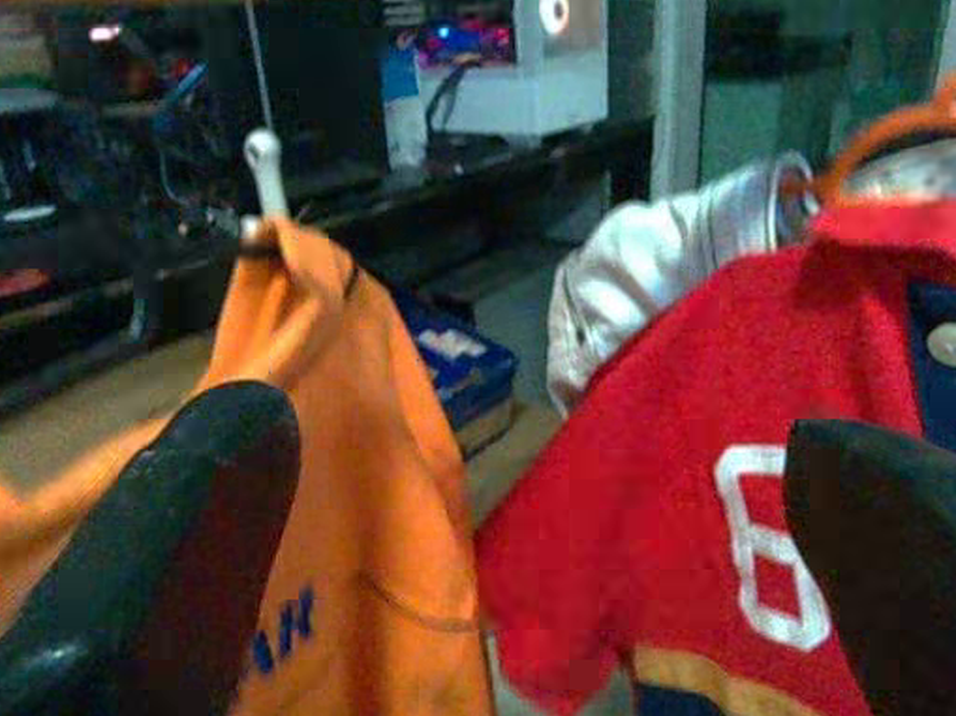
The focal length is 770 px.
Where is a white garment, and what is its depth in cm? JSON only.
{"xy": [652, 250], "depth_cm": 38.0}
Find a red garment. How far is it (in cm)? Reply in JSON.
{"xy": [643, 551], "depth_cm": 38.1}
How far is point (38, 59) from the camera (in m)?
1.075
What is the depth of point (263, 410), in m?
0.092
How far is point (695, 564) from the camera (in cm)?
36.2
